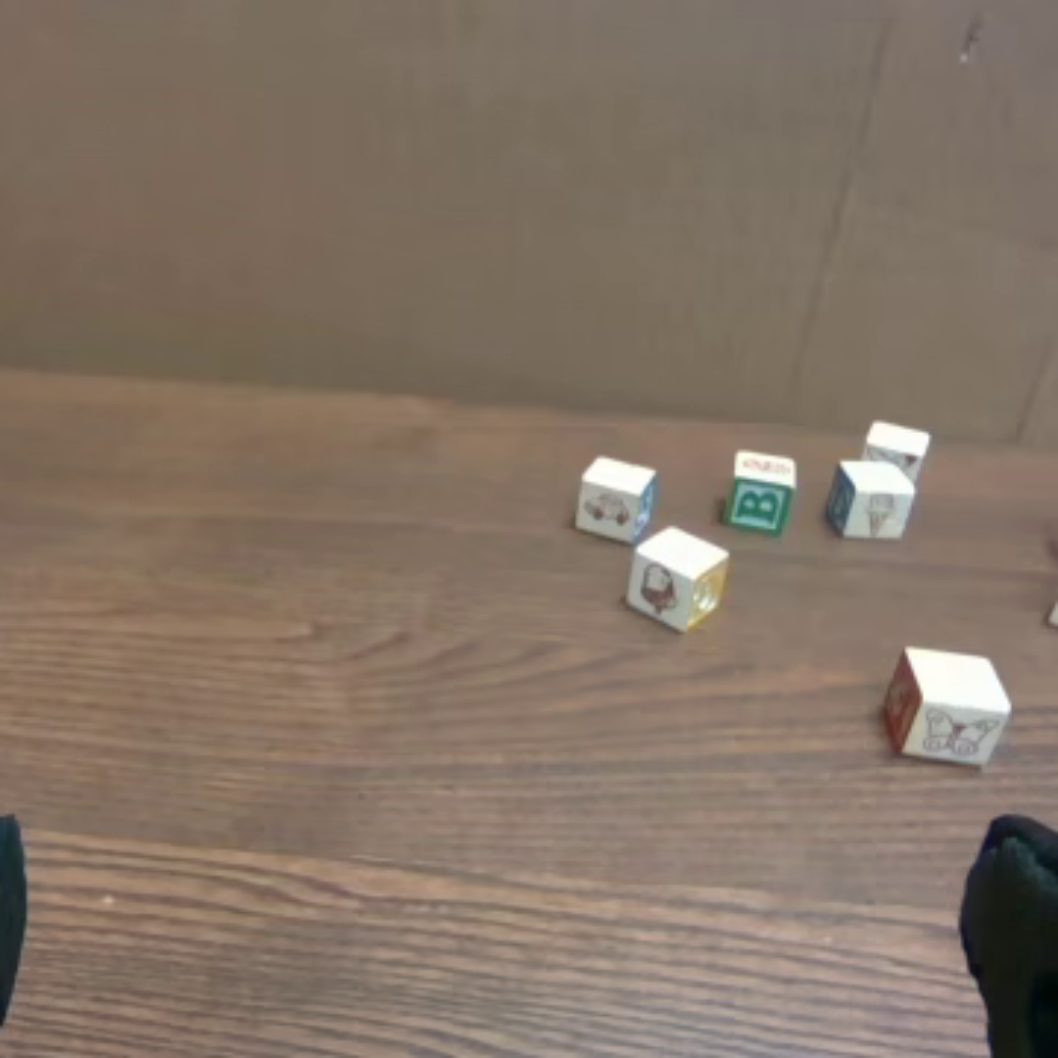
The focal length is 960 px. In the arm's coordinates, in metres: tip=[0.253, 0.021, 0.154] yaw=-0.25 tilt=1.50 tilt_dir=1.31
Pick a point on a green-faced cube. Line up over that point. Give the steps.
Green-faced cube: pixel (762, 471)
Where the gripper would land: below the image
Error right in the image ≈ 0.162 m
Error up in the image ≈ 0.359 m
Image right, in the arm's axes = (cos(yaw), sin(yaw)) = (cos(-0.25), sin(-0.25)) = (0.969, -0.247)
Image up, in the arm's axes = (-sin(yaw), cos(yaw)) = (0.247, 0.969)
Move = error right * image right + error up * image up = 0.162 * (0.969, -0.247) + 0.359 * (0.247, 0.969) = (0.246, 0.308) m
New position = tip + move = (0.253, 0.021) + (0.246, 0.308) = (0.499, 0.329) m
Length of the move = sqrt(0.246^2 + 0.308^2) = 0.394 m
Lined up already (within 0.02 m)? 0.394 >= 0.02, so no
